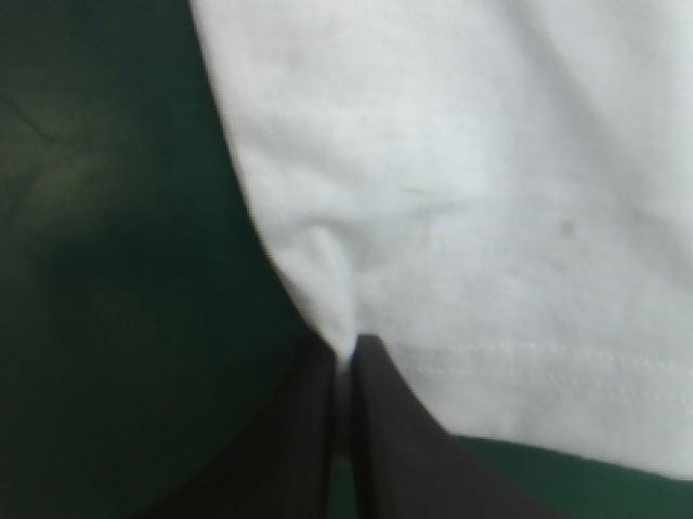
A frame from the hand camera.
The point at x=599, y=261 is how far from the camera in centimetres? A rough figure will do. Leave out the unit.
11
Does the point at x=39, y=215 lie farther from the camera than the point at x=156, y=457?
No
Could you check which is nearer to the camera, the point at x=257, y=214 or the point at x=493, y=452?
point at x=257, y=214
